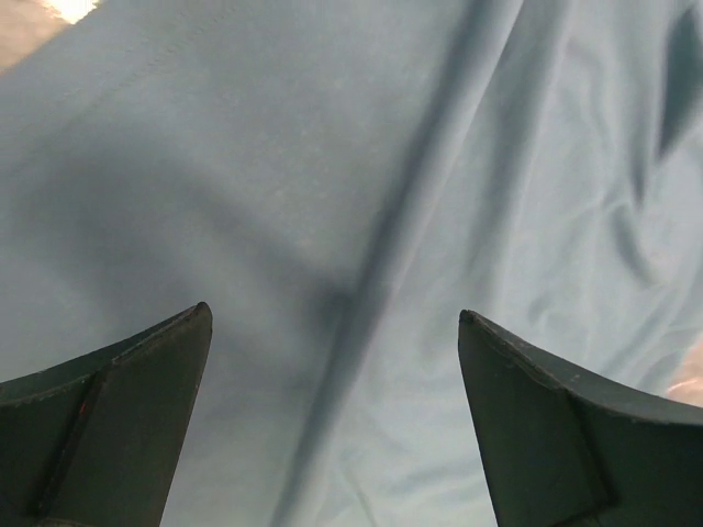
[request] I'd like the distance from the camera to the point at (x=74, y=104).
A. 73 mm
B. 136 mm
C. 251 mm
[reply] B
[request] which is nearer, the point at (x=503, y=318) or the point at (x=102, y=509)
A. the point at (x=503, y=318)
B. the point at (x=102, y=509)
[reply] B
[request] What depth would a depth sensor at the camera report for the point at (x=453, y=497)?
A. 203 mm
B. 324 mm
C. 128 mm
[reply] B
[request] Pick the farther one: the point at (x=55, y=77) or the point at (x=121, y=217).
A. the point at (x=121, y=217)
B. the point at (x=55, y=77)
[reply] A
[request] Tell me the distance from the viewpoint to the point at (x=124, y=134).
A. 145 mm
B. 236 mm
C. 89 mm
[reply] A
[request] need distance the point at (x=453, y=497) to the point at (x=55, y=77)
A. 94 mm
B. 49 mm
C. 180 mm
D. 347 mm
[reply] D
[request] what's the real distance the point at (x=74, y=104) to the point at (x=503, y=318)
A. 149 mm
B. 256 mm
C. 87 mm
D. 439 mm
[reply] B
